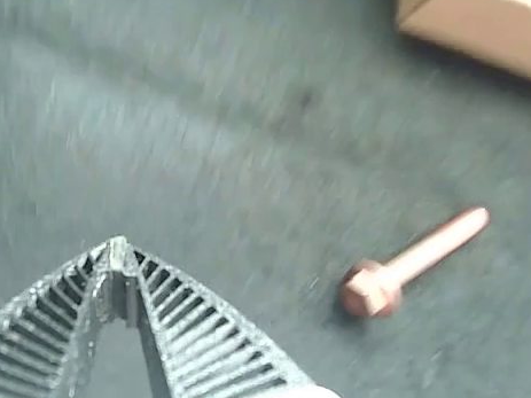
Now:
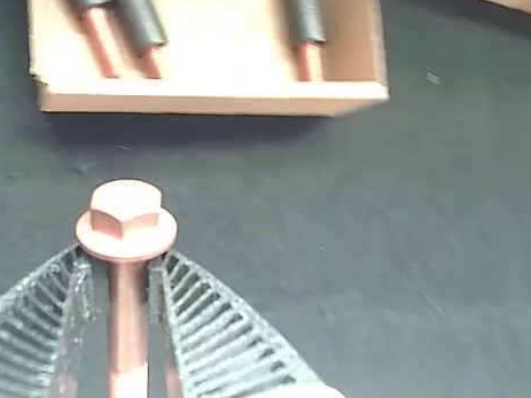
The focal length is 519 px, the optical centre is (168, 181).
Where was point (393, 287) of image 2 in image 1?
out of view
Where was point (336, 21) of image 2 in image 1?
out of view
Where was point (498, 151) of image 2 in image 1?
out of view
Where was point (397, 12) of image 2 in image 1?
out of view
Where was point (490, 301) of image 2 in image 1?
out of view
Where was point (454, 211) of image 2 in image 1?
out of view
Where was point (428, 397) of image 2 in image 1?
out of view
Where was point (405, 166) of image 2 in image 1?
out of view
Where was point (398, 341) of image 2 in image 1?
out of view
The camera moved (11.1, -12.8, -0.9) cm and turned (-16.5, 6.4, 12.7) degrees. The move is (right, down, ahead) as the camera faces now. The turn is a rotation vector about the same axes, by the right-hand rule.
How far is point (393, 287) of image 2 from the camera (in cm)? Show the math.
In image 1: out of view, so can't triangulate
Depth by eye ≈ 27.1 cm
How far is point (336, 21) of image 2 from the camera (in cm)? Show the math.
In image 1: out of view, so can't triangulate
Depth by eye ≈ 25.7 cm
